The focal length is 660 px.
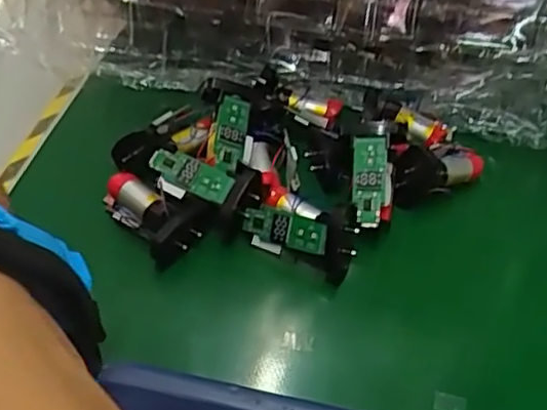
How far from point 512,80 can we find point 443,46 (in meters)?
0.041

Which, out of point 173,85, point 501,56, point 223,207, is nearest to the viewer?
point 223,207

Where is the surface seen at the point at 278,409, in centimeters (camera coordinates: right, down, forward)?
(0.2, 6.8, 21.7)

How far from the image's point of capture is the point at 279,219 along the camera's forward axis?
298mm

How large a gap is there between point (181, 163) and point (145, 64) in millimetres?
111

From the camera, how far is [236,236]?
310 mm

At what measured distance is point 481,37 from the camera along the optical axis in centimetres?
33.2

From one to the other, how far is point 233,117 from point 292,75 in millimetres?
70

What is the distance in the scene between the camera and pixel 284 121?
35.0 centimetres

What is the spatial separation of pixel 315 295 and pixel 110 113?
0.182 meters

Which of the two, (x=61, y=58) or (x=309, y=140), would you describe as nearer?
(x=309, y=140)

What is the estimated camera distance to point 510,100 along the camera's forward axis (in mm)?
358

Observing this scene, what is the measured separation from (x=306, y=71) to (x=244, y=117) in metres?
0.065

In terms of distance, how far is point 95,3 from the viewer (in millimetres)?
390

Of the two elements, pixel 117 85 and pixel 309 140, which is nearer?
pixel 309 140

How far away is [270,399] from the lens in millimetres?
219

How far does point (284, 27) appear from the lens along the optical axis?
349mm

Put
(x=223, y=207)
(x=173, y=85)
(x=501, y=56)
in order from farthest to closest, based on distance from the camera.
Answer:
(x=173, y=85) → (x=501, y=56) → (x=223, y=207)

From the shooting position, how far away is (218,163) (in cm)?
31.6

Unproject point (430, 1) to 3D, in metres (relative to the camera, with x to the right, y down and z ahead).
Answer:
(0.079, -0.102, 0.333)

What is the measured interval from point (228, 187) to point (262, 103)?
0.061 meters

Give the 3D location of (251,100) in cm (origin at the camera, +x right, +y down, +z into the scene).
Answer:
(-1.1, -5.4, 34.1)
